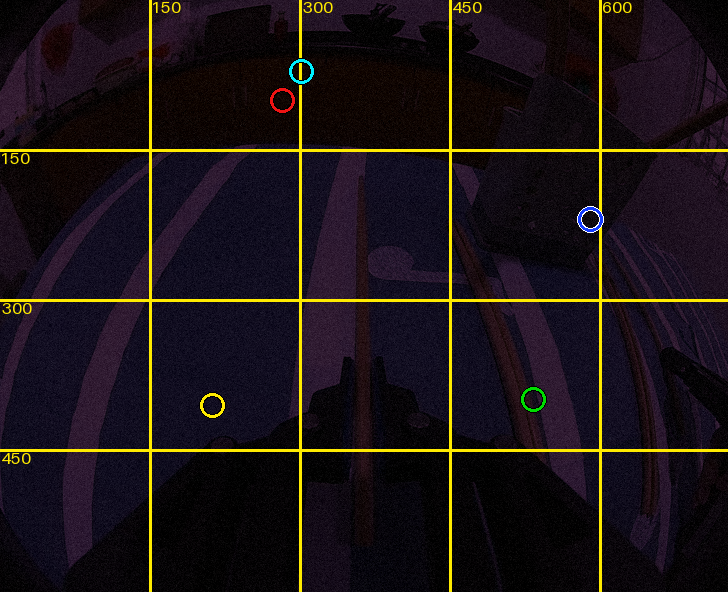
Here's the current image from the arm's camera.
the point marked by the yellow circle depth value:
10.9 centimetres
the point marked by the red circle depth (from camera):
98.0 centimetres
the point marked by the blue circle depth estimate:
17.0 centimetres
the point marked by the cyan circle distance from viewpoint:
88.3 centimetres
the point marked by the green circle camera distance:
12.8 centimetres
